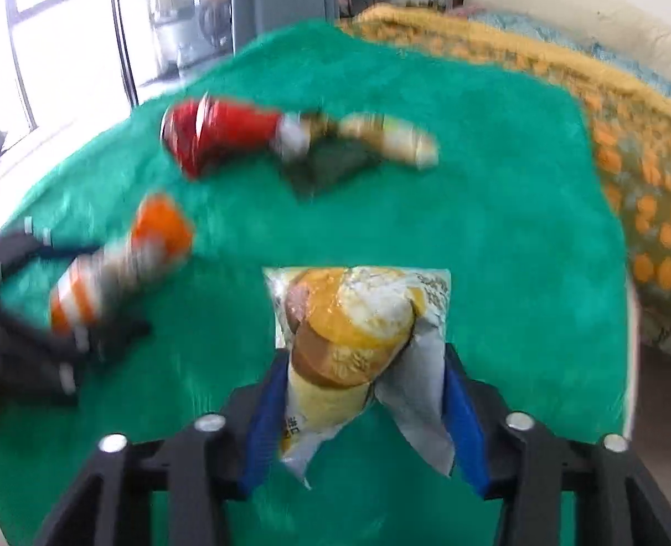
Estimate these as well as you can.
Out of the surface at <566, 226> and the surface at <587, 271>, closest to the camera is the surface at <587, 271>.
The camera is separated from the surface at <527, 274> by 196 mm.
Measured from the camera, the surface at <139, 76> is 2335 mm away.
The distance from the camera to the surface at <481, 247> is 215 mm.
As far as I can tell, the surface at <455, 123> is 359 mm from the camera.
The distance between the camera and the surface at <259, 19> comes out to 1404 mm.
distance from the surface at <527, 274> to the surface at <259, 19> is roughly 1877 mm
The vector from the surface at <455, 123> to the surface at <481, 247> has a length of 219 mm.
